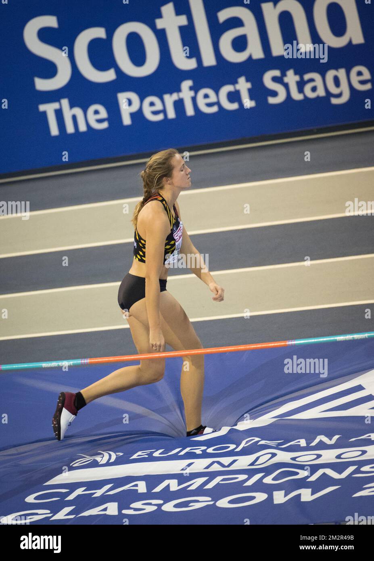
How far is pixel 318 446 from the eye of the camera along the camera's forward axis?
4.46 m

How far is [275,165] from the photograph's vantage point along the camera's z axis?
8.34 m

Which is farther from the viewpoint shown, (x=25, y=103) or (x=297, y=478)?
(x=25, y=103)

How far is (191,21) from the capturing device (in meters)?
7.84

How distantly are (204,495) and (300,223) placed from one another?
4.65 m

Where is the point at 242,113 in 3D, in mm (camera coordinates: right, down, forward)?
(398, -1204, 8094)

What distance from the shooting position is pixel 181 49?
795 cm

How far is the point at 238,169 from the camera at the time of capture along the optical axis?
8.38m

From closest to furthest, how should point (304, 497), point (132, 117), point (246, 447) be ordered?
point (304, 497), point (246, 447), point (132, 117)

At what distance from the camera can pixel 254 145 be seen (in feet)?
27.2

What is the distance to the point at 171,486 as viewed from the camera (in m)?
4.14

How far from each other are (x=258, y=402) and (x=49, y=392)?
143cm

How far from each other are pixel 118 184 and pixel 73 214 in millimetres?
452

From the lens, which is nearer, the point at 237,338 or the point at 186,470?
the point at 186,470

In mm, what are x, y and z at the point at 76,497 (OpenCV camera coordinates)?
(-409, 806, 4172)

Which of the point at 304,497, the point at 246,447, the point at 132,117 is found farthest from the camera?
the point at 132,117

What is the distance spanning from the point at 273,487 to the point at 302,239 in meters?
4.62

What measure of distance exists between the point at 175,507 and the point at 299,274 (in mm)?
4736

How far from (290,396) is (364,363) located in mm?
604

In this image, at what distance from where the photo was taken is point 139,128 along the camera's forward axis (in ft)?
26.9

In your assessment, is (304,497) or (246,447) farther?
(246,447)

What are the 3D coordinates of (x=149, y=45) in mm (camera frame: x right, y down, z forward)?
(-264, -1653, 7922)

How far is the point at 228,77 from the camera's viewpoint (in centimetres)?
800
